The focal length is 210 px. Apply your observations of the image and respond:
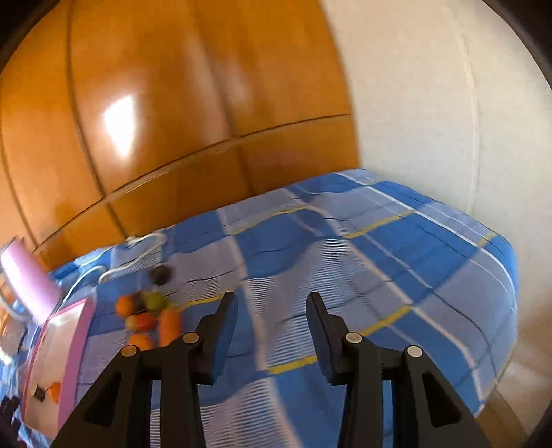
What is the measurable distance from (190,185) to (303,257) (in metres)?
0.365

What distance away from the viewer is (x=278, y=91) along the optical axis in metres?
0.456

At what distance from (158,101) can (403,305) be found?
0.608 meters

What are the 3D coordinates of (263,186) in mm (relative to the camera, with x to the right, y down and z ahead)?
(-20, -148, 572)

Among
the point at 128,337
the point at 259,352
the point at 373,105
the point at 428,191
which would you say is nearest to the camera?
the point at 259,352

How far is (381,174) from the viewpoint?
55.9 cm

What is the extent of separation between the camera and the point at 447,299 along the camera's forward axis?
17.3 centimetres

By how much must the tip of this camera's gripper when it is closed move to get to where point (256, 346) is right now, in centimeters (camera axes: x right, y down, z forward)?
(-1.6, 7.5, 7.3)

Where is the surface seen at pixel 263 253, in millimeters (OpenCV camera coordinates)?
(-11, 21, 338)

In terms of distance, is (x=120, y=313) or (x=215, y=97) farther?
(x=215, y=97)

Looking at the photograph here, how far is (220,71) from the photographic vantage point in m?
0.388

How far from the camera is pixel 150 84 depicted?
34.7 centimetres

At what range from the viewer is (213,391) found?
0.536 ft

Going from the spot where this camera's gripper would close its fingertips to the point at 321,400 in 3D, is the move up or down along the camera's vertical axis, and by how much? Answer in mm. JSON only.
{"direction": "down", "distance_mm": 100}

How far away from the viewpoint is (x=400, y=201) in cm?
36.5

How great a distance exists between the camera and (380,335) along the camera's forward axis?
6.85 inches

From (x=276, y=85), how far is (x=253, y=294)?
1.657 ft

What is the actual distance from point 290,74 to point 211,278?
1.749 ft

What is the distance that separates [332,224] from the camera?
360mm

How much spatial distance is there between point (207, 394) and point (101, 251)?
0.550 m

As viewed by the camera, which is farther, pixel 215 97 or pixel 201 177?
pixel 201 177

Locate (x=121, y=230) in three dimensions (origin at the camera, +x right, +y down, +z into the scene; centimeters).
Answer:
(-42.1, -2.6, 49.3)

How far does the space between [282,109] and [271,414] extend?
0.602 meters

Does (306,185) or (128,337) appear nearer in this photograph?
(128,337)

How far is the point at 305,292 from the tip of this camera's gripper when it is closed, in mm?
132

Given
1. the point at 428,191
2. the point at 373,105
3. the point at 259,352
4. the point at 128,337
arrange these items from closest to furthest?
the point at 259,352
the point at 128,337
the point at 428,191
the point at 373,105

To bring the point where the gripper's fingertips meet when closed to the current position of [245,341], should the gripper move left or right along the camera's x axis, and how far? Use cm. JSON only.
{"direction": "left", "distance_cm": 2.9}
